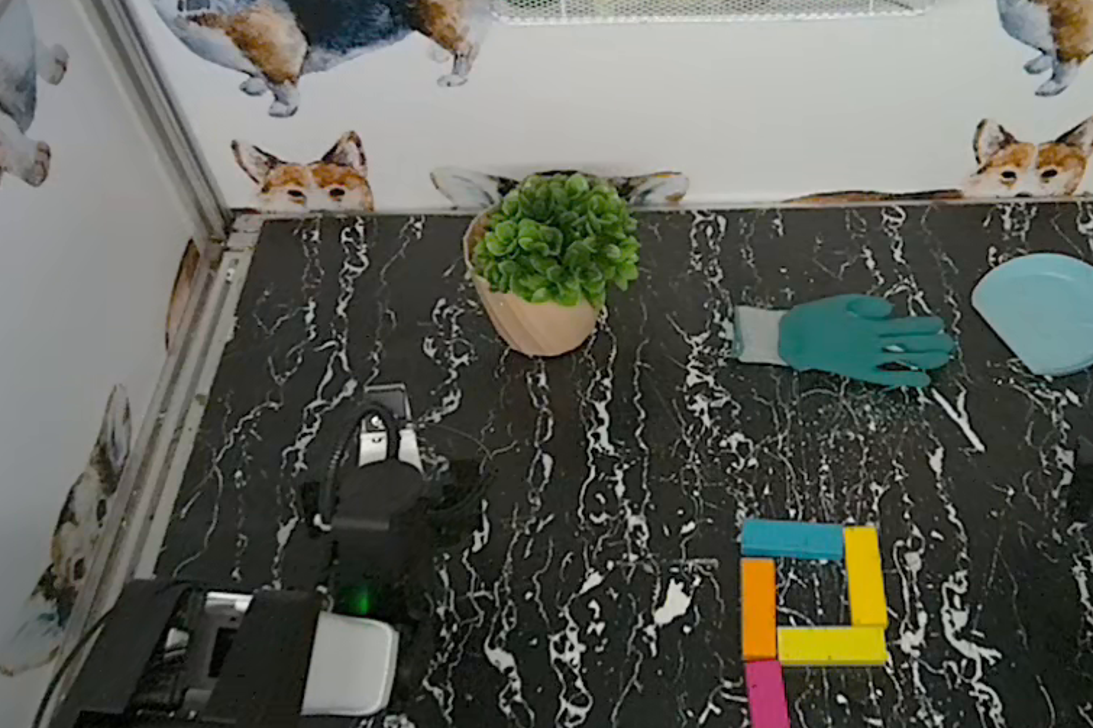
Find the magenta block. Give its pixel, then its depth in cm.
(769, 688), 87.6 cm
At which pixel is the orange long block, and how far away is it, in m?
(759, 575), 0.950 m
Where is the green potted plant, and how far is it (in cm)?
(543, 267), 97.5 cm
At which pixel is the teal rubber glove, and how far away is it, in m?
(882, 342), 1.103 m
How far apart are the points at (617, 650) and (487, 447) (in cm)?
24.0
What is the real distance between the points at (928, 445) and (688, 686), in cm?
33.1
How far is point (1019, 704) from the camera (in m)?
0.882
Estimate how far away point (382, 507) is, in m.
0.729
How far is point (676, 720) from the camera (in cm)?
87.1
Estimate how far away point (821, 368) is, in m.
1.087
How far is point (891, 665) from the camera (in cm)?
90.1
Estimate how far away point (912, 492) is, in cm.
100.1
